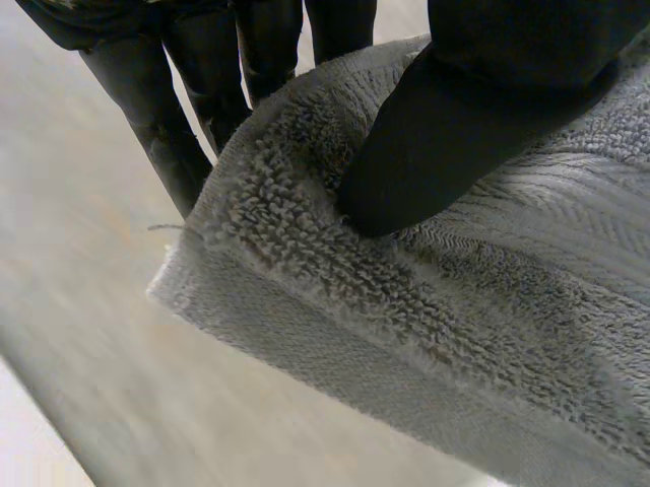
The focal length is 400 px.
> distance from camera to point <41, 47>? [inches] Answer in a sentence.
In this image, the depth of point <41, 47> is roughly 22.2 inches.
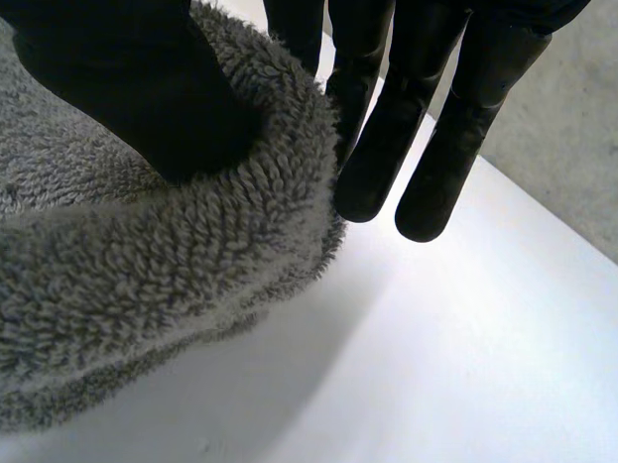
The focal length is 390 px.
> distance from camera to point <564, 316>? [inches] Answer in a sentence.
In this image, the depth of point <564, 316> is roughly 14.0 inches.
